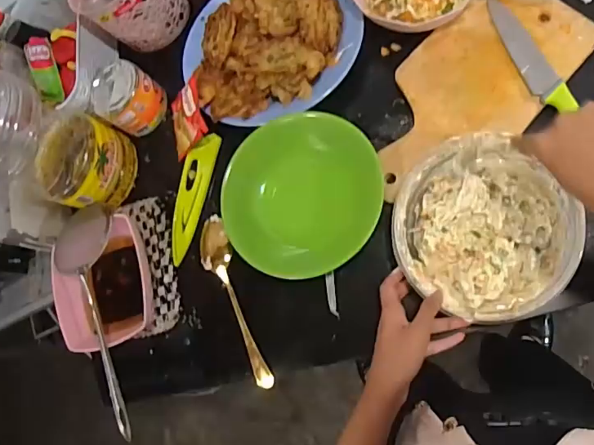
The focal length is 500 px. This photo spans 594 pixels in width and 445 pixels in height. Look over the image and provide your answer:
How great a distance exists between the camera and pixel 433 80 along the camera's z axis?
53.1cm

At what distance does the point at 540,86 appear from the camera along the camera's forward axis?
0.495 meters

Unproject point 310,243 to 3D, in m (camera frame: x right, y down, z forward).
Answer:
(0.014, 0.022, 0.517)

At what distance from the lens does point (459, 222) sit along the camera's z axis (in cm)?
49.1

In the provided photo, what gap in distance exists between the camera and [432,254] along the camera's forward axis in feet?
1.649

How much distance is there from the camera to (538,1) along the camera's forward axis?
1.664ft

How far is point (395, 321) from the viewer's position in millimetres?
430

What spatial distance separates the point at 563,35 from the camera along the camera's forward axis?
496 mm

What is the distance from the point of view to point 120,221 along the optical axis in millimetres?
591

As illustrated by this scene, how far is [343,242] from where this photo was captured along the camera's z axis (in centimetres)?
51.1
